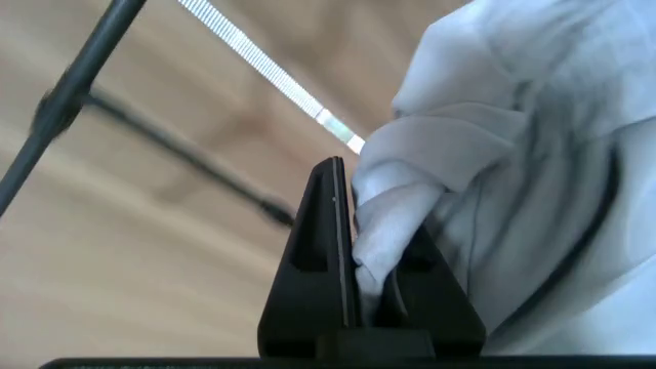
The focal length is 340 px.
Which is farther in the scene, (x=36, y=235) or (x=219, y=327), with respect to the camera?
(x=219, y=327)

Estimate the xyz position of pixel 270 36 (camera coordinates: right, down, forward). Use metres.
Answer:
(-0.084, -0.234, 0.524)

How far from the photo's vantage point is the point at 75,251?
0.671m

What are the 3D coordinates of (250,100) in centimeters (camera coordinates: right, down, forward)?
(-12.6, -14.5, 57.7)

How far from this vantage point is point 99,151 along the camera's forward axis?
0.566 meters

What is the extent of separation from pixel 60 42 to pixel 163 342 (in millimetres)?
774

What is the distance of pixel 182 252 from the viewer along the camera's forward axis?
2.422 ft

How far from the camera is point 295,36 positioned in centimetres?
53.6

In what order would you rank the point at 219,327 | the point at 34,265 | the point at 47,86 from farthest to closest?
the point at 219,327
the point at 34,265
the point at 47,86

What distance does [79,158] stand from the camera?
56.3cm

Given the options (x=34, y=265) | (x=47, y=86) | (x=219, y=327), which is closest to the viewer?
(x=47, y=86)

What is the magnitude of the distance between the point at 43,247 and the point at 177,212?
259mm

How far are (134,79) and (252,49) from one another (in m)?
0.188

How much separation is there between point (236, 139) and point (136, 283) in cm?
42.8

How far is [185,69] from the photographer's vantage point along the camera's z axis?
0.524 meters

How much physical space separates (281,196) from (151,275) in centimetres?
35.2

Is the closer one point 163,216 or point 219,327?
point 163,216

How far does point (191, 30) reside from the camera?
49.0 cm

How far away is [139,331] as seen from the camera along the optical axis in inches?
33.87

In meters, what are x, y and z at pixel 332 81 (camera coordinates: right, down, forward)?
(0.015, -0.184, 0.593)

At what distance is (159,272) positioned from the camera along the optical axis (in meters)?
0.759

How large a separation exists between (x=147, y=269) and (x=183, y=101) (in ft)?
1.341

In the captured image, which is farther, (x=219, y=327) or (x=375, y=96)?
(x=219, y=327)
